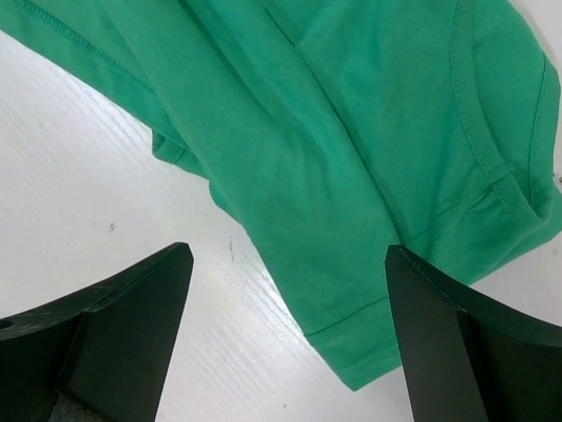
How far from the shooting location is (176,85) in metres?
0.172

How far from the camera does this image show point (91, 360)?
3.34 inches

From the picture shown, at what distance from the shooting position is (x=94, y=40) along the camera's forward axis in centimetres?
19.6

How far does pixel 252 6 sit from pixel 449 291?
0.484 feet

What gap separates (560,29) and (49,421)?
23.3cm

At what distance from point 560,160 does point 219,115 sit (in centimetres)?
17.0

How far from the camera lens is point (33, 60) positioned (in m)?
0.221

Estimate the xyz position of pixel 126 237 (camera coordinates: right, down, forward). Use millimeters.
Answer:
(-92, 16, 249)

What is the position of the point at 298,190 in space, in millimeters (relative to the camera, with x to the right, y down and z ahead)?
(8, -9, 189)

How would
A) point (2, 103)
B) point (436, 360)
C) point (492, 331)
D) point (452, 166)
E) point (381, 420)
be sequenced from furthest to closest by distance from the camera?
point (381, 420)
point (2, 103)
point (452, 166)
point (436, 360)
point (492, 331)

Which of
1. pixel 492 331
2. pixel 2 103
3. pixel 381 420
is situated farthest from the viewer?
pixel 381 420

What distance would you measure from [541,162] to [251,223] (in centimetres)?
13.5

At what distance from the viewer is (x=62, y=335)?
75mm

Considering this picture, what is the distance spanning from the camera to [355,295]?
0.210 m

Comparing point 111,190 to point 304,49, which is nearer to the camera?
point 304,49

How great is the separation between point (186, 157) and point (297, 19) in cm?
8.8

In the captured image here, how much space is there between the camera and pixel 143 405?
0.366 feet

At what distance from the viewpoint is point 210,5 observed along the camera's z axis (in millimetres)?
181

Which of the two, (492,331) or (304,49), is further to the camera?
(304,49)

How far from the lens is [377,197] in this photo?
0.649ft

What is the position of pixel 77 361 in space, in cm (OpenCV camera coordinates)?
(-3.8, 2.8, 8.0)

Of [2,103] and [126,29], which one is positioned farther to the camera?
[2,103]

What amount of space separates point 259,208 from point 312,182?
2.7 centimetres
